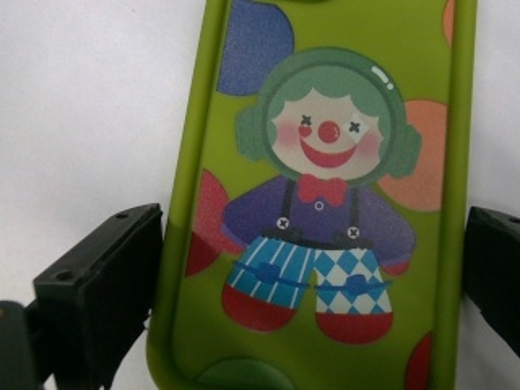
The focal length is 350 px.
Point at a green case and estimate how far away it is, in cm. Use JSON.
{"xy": [307, 294], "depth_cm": 7.8}
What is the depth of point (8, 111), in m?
0.107
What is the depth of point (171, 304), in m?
0.079
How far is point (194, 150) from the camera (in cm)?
8.4
